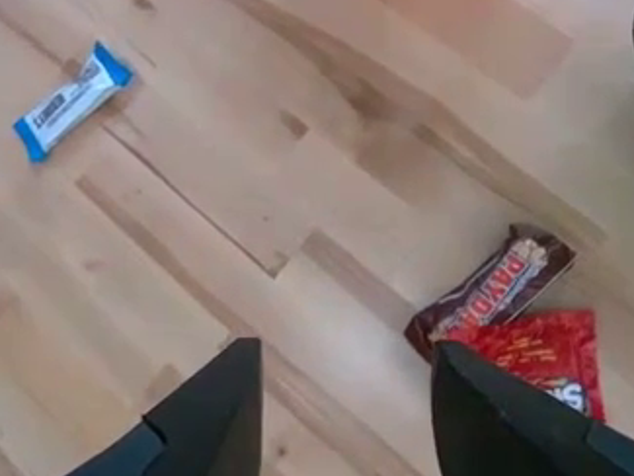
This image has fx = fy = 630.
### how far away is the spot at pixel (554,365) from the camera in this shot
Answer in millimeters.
About 347 mm.

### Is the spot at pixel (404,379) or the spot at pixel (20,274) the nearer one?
The spot at pixel (404,379).

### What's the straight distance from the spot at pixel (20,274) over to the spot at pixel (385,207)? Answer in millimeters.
About 261 mm.

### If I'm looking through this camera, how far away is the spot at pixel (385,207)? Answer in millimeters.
About 386 mm.

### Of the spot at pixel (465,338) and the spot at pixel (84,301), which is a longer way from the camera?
The spot at pixel (84,301).

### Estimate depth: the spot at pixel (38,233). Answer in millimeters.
About 443 mm.

